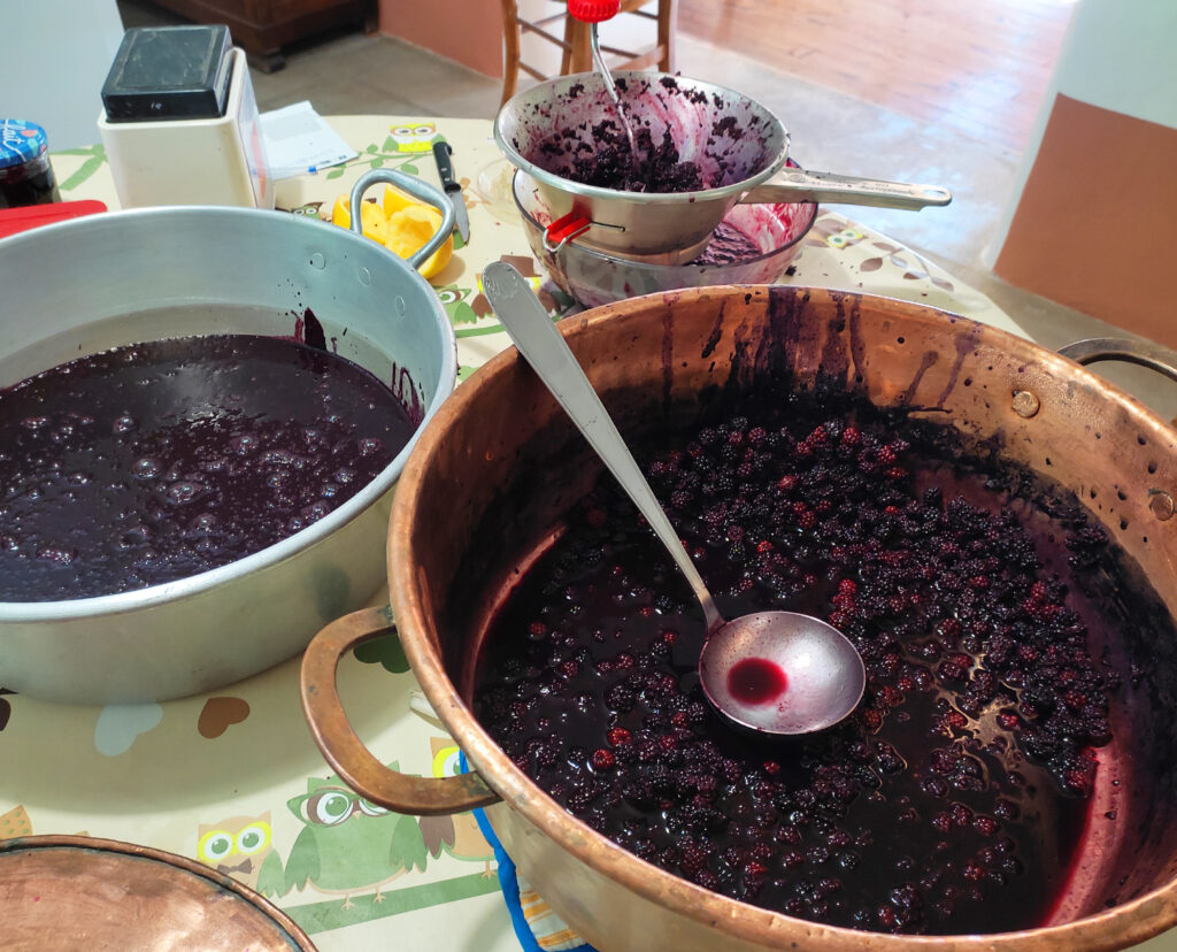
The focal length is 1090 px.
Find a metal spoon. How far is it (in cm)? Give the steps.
Position in the image: (733, 650)
Edges: (483, 271), (822, 728)
Size in the image = √((822 - 483)² + (728 - 271)²) = 569 px
Real size ≈ 30.6 cm
Distance = focal length × real size / size in the image = 1090 × 30.6 / 569 = 58.6 cm
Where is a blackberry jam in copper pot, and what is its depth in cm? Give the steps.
Position in the image: (922, 628)
Edges: (493, 628), (1115, 703)
Size in the image = √((1115 - 493)² + (703 - 628)²) = 627 px
Real size ≈ 34.2 cm
Distance = focal length × real size / size in the image = 1090 × 34.2 / 627 = 59.5 cm
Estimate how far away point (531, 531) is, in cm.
65.0
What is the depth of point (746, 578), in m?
0.641
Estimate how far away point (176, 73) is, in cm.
78.1
